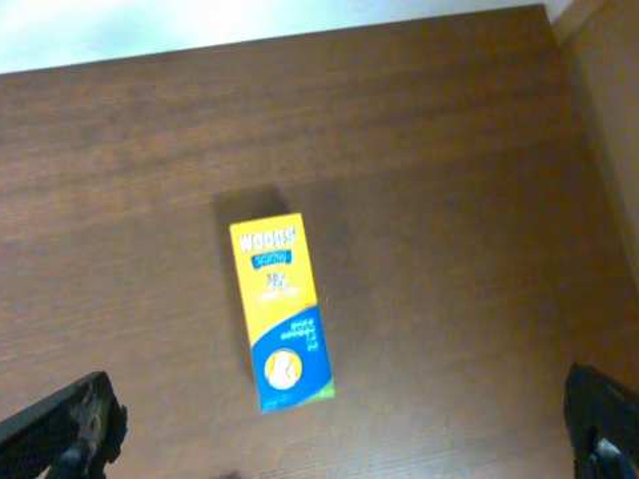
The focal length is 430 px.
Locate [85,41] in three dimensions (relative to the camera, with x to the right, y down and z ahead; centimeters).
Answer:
(-20.0, -16.9, 36.7)

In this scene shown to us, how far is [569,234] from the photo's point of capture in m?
0.422

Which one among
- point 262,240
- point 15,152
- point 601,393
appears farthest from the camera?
point 15,152

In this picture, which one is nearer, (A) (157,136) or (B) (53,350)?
(B) (53,350)

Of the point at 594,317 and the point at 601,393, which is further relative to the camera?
the point at 594,317

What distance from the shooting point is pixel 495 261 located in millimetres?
406

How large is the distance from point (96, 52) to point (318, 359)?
1.083ft

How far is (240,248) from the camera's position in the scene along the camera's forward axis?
332 mm

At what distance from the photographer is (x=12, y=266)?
0.355 metres

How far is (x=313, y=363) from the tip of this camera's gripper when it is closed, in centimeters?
23.7

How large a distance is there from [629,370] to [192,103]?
48.2cm

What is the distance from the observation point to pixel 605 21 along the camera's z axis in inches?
17.43

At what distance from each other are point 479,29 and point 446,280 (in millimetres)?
273

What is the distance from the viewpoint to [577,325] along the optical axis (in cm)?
40.5

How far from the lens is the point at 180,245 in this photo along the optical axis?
14.69 inches

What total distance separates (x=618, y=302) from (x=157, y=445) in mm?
438

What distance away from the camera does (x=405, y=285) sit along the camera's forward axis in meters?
0.390

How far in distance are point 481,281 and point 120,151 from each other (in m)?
0.349

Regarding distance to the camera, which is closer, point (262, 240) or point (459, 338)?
point (262, 240)

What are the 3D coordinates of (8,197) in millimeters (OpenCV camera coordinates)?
(-264, -36, 365)

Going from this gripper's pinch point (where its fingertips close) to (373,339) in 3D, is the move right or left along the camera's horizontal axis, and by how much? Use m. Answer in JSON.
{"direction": "right", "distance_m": 0.047}

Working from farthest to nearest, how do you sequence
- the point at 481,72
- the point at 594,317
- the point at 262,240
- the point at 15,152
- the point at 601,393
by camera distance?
the point at 481,72 > the point at 594,317 > the point at 15,152 > the point at 262,240 > the point at 601,393

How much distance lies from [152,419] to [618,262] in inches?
17.87

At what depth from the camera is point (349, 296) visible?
0.381 metres

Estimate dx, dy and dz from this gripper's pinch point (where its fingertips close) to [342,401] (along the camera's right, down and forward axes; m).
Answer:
(0.019, 0.103, 0.272)

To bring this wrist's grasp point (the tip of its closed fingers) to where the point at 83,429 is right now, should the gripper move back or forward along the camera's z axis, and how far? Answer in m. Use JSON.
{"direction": "back", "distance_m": 0.017}

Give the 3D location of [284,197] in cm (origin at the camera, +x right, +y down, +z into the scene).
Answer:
(-3.2, -3.8, 39.4)
